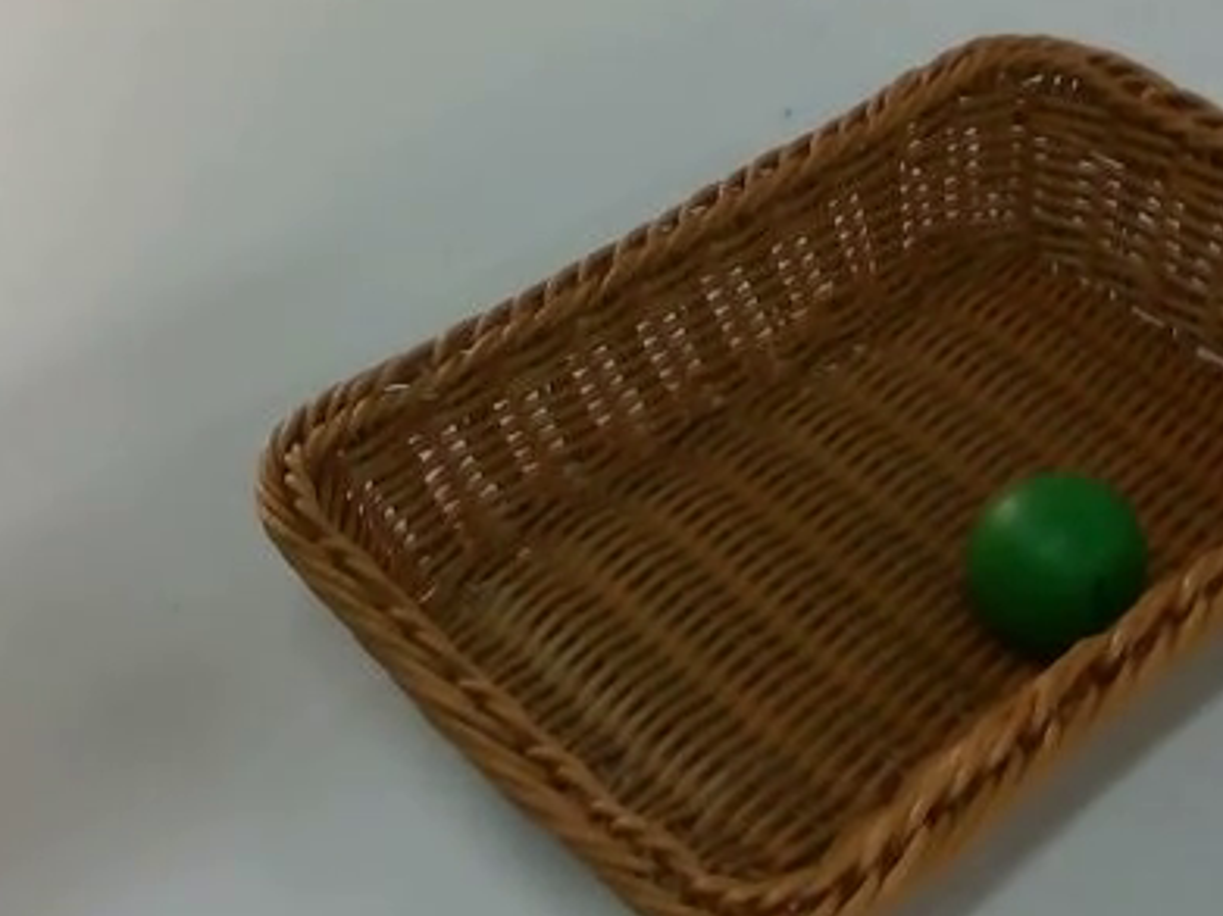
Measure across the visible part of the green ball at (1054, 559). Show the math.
Actual size ≈ 4.5 cm
Edge pixels: (970, 607), (1133, 514)
Size in the image = √((1133 − 970)² + (607 − 514)²) = 188 px
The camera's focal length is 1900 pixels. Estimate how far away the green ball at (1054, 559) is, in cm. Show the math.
Depth = focal length × actual size / size in the image = 1900 × 4.5 / 188 = 45.5 cm
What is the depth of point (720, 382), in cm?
55.5
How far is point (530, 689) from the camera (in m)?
0.490
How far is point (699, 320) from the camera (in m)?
0.543
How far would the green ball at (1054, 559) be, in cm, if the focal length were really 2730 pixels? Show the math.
Depth = focal length × actual size / size in the image = 2730 × 4.5 / 188 = 65.3 cm
